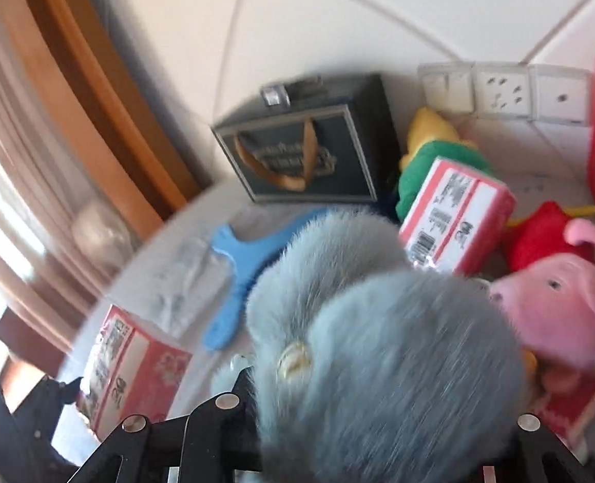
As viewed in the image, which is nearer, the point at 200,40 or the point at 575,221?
the point at 575,221

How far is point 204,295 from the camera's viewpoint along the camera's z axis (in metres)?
0.49

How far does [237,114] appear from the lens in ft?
1.65

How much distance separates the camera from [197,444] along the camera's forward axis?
0.06 metres

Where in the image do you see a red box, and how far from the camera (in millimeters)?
(588,396), 129 millimeters

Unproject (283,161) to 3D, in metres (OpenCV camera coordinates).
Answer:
(-0.024, -0.126, 0.493)

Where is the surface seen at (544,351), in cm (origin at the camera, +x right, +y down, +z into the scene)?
(15.8, 7.0, 14.9)

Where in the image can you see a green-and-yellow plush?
[429,154]

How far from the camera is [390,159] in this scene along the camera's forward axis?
46.2 centimetres

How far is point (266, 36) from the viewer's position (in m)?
0.46

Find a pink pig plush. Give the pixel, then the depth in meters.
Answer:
[558, 312], 0.145 meters

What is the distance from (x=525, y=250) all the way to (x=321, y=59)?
406mm

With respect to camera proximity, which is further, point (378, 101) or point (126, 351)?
point (378, 101)

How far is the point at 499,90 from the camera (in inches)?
12.87

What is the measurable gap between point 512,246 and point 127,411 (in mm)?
369

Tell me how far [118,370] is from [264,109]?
39.9 cm

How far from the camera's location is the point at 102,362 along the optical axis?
20.8cm

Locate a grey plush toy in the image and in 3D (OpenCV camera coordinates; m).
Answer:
[379,358], at (0.016, 0.024, 0.059)

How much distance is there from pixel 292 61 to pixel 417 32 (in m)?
0.21

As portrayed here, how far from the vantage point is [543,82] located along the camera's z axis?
0.28m

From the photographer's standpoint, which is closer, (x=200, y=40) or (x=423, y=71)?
(x=423, y=71)
